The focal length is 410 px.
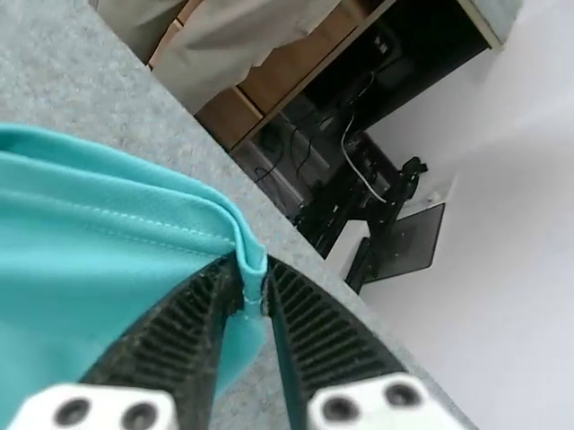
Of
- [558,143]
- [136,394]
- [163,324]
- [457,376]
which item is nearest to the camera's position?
[136,394]

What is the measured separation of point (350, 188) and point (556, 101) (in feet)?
2.23

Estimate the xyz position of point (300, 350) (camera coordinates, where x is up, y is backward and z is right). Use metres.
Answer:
(-0.033, -0.094, 0.004)

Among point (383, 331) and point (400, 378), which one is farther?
point (383, 331)

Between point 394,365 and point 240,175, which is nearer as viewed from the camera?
point 394,365

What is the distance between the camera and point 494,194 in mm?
1160

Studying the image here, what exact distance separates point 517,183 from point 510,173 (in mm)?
74

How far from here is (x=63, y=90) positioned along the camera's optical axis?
1.066 ft

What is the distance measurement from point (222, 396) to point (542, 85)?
1382 mm

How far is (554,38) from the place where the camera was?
48.21 inches

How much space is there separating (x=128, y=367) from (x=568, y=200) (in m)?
1.11

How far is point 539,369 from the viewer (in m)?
0.66

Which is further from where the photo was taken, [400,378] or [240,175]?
[240,175]

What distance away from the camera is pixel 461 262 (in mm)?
1020

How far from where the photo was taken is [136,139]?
0.34 m

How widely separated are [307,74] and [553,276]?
0.66 metres

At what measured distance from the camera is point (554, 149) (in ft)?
3.74

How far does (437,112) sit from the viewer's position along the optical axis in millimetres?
1545

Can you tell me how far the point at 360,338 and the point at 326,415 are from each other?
2.5cm

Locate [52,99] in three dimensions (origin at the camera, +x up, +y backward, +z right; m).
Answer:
(0.085, -0.316, -0.177)

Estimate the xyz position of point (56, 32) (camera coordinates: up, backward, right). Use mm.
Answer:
(147, -340, -187)

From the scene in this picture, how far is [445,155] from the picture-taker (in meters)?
1.54

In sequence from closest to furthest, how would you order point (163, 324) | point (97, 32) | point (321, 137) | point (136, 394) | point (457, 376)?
point (136, 394) < point (163, 324) < point (97, 32) < point (457, 376) < point (321, 137)
